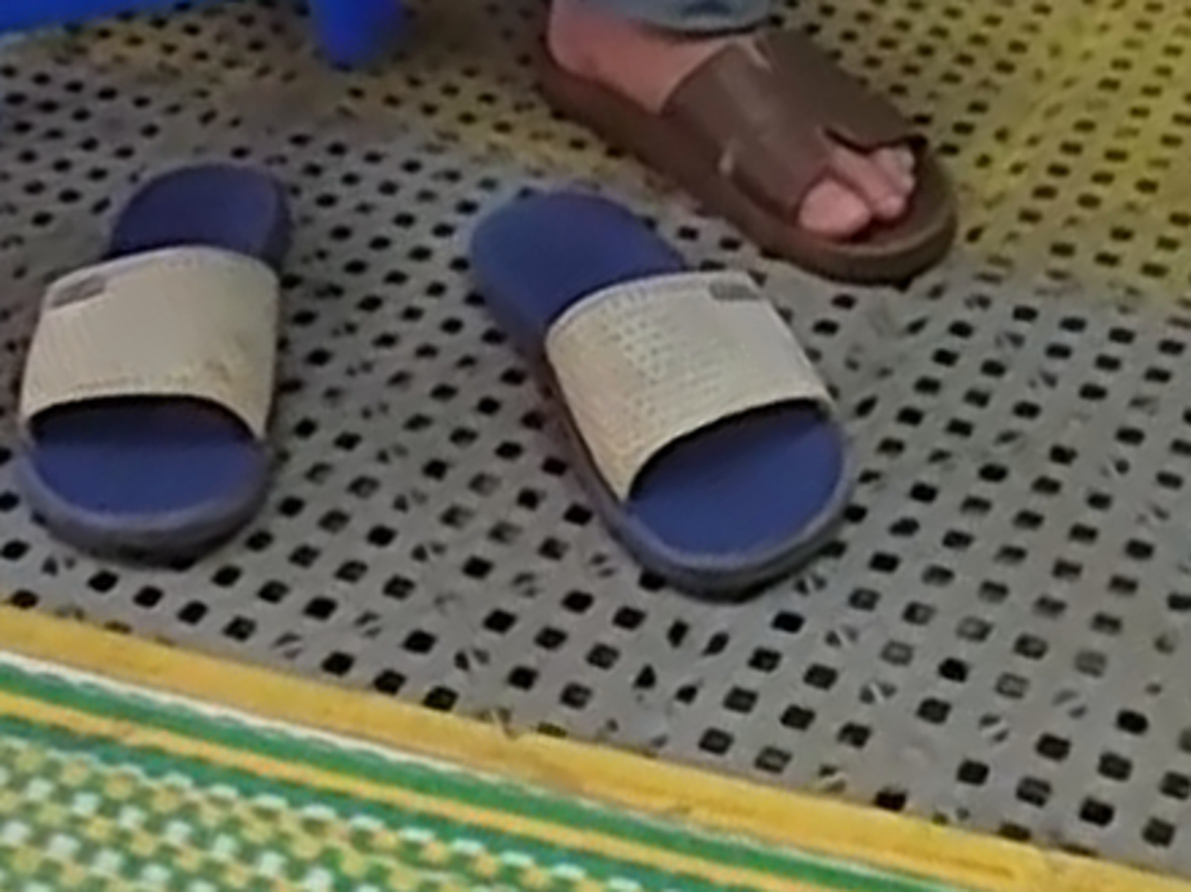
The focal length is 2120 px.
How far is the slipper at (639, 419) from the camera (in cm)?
90.9
